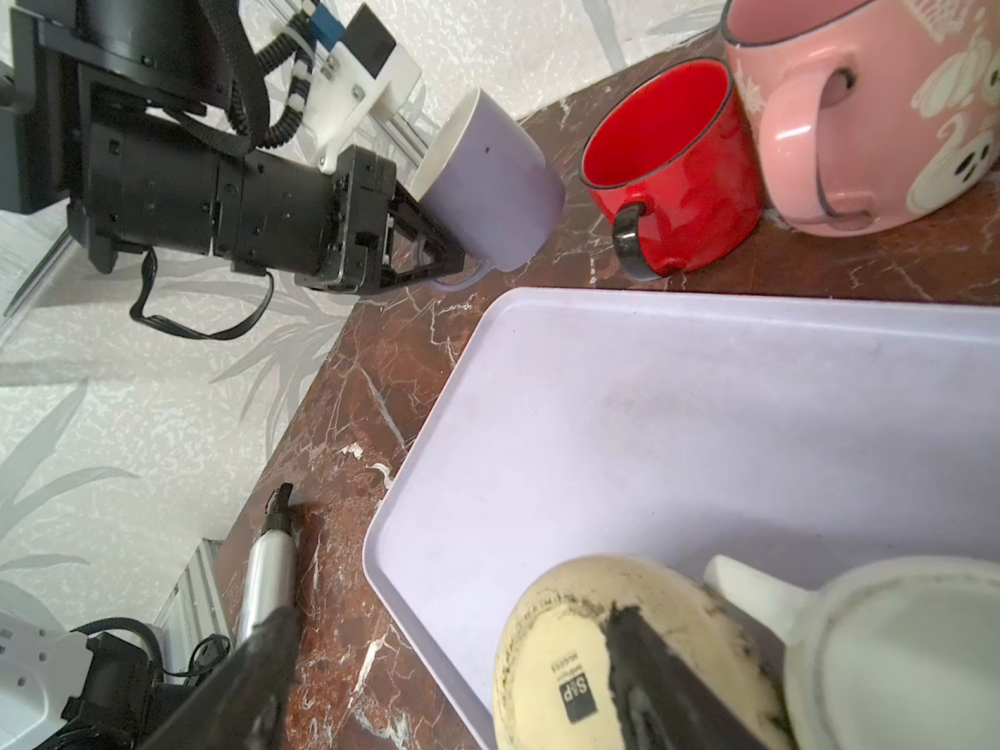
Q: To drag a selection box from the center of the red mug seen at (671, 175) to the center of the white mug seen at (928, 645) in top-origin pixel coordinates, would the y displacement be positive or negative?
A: Positive.
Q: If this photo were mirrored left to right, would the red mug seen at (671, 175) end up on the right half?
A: No.
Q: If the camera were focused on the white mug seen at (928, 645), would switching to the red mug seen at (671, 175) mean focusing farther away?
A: Yes.
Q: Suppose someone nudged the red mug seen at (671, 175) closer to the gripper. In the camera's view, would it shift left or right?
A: Left.
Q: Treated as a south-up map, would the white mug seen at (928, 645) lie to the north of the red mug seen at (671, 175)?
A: Yes.
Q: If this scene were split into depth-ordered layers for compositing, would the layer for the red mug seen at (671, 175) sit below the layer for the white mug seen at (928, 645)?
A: Yes.
